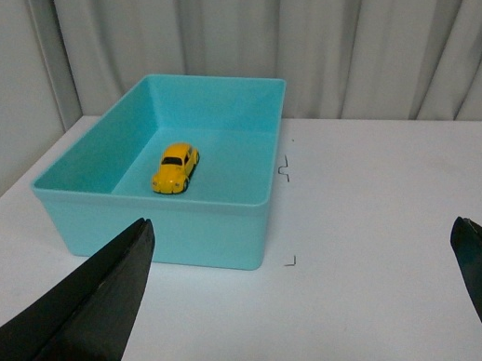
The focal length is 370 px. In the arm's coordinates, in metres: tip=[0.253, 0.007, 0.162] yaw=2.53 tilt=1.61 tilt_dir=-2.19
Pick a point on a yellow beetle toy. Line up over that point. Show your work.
Yellow beetle toy: at (176, 168)
Where the gripper would land: below the image
Gap right in the image ≈ -0.119 m
Gap up in the image ≈ 0.338 m
Image right, in the arm's axes = (cos(yaw), sin(yaw)) = (cos(2.53), sin(2.53)) = (-0.819, 0.574)
Image up, in the arm's axes = (-sin(yaw), cos(yaw)) = (-0.574, -0.819)
Move = gap right × image right + gap up × image up = -0.119 × (-0.819, 0.574) + 0.338 × (-0.574, -0.819) = (-0.097, -0.345) m
Target = tip + move = (0.253, 0.007) + (-0.097, -0.345) = (0.156, -0.338) m
Length of the move = √((-0.097)² + (-0.345)²) = 0.358 m
Lined up already (within 0.02 m)? 0.358 ≥ 0.02, so no
